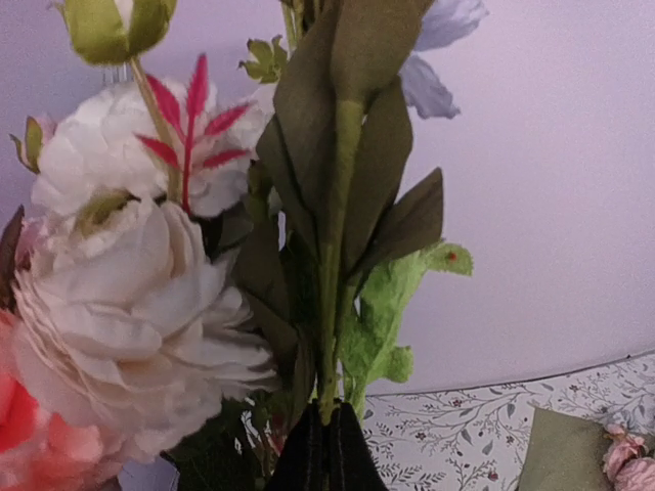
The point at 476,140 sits 0.369m from the camera.
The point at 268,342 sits 0.085m from the camera.
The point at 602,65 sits 0.316m from the camera.
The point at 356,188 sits 0.074m from the camera.
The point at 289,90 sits 0.069m from the camera.
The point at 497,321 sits 0.478m from the camera.
